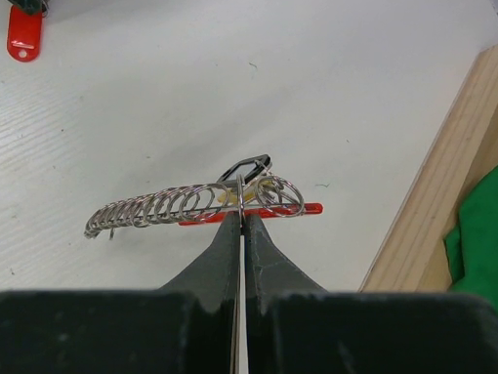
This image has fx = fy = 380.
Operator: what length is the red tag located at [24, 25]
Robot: Based on the photo, the length of the red tag located at [24, 25] is estimated at 1.4in.
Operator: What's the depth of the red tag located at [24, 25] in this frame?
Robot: The z-distance from the camera to the red tag located at [24, 25] is 11.3in.
